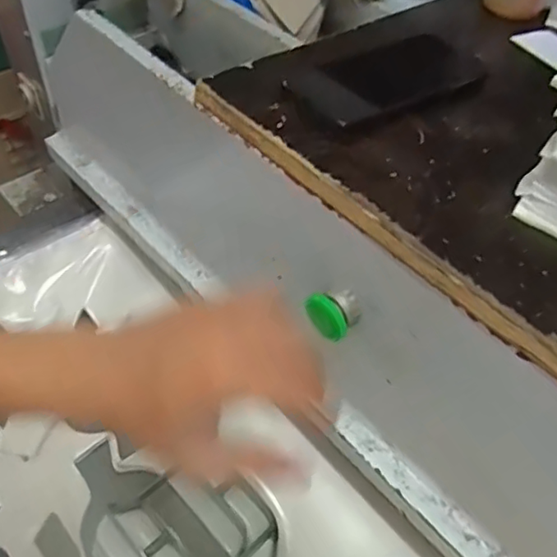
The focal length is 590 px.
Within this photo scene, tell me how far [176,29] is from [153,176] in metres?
0.18

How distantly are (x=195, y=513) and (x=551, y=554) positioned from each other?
0.30 meters

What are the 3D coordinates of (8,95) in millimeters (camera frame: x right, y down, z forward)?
(-630, -427, 1387)

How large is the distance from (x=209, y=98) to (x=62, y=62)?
32.6 cm

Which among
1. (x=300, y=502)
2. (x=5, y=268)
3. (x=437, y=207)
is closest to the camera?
(x=437, y=207)

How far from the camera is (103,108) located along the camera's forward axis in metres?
0.73

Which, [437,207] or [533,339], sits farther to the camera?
[437,207]

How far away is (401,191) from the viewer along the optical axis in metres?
0.39

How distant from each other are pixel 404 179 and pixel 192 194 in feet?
1.29

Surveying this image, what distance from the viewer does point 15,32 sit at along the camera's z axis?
1289mm

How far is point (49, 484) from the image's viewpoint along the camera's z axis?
555 millimetres

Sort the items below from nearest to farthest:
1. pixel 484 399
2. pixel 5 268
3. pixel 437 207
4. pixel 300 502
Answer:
pixel 437 207 → pixel 484 399 → pixel 300 502 → pixel 5 268

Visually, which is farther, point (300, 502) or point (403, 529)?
point (300, 502)

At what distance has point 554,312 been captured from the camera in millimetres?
326

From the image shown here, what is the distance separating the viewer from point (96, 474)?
1.857ft

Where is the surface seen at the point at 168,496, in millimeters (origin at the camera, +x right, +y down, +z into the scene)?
(-102, 201, 547)

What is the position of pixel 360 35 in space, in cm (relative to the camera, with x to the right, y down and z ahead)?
(7.0, -20.9, 51.2)

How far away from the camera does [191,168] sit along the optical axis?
28.70 inches

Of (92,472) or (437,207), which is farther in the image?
(92,472)

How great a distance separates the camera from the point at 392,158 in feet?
1.34

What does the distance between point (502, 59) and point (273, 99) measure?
22.6 cm

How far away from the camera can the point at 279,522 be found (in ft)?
1.73

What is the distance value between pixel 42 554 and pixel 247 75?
0.45 m
